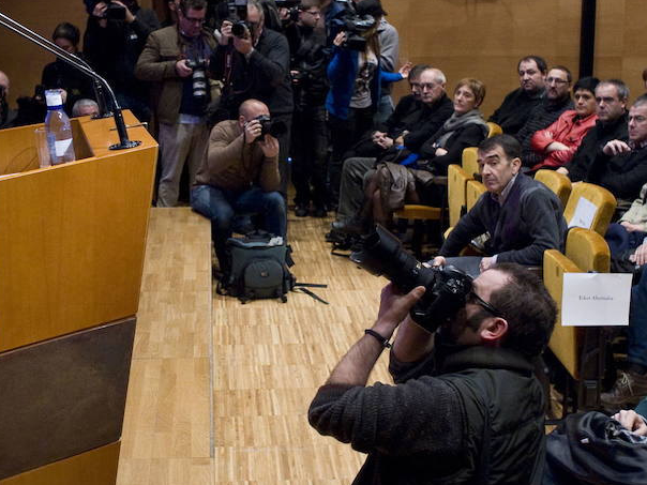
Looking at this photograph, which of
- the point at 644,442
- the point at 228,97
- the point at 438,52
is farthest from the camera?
the point at 438,52

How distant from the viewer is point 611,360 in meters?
4.90

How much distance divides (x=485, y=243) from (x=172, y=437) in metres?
2.14

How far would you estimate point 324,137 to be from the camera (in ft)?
27.0

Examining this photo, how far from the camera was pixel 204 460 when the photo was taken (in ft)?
11.1

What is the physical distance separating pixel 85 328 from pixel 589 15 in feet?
28.1

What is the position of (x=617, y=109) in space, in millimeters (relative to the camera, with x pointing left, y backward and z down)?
(-1613, -6633, -729)

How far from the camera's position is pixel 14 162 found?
2499 millimetres

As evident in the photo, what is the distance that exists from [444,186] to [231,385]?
2.65m

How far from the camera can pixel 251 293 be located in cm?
641

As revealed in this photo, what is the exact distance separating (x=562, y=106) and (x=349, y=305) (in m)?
2.38

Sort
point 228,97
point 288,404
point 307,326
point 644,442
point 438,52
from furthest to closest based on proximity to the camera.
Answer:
1. point 438,52
2. point 228,97
3. point 307,326
4. point 288,404
5. point 644,442

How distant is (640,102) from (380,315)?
14.5ft

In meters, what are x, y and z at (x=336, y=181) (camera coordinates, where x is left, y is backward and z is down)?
(-0.09, -8.55, -0.43)

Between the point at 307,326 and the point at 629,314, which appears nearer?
the point at 629,314

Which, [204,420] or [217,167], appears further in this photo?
[217,167]

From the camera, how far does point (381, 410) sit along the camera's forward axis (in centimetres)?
196

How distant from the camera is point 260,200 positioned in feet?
21.2

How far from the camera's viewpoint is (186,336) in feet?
15.3

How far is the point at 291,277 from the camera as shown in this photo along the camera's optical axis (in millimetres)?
6466

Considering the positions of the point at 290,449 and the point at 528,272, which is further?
the point at 290,449

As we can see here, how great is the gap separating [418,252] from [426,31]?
9.80 feet

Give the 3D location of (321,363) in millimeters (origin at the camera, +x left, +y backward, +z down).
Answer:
(8, -5312, 536)
